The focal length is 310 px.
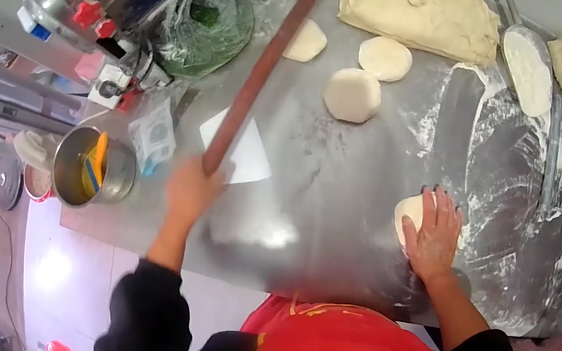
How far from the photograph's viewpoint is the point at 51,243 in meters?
1.414

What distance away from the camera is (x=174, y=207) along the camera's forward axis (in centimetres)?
39.8

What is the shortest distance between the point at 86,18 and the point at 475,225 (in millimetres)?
702

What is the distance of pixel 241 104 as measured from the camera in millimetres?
464

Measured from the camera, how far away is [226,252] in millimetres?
556

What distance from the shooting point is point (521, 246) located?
48.0cm

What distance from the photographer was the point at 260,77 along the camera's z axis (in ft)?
1.543

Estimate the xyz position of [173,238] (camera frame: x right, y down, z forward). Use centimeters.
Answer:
(-14.0, 8.0, 37.7)

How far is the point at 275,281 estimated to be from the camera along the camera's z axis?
0.535 m

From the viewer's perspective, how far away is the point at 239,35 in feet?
1.762

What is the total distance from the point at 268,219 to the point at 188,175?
6.90 inches

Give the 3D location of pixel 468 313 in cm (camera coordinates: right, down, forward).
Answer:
(28.1, 19.3, 36.0)

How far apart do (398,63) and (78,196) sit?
65.4 centimetres

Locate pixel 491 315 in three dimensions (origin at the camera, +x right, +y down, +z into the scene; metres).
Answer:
(0.432, 0.266, 0.469)

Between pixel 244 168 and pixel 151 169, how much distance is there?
0.592ft

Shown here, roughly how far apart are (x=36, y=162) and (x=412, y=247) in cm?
92.6

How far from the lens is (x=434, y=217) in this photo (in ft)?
1.575

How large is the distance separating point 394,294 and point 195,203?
38.1 cm
